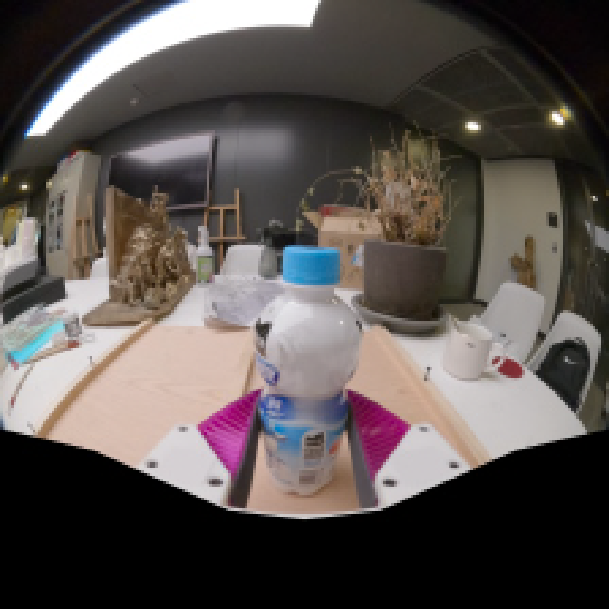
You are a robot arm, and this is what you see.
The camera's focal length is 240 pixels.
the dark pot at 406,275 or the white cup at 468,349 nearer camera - the white cup
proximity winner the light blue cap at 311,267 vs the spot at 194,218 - the light blue cap at 311,267
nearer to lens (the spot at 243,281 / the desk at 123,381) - the desk at 123,381
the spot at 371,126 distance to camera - 225.8 cm
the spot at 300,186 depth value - 240.4 cm
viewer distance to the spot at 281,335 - 10.2 cm
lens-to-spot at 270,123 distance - 211.5 cm
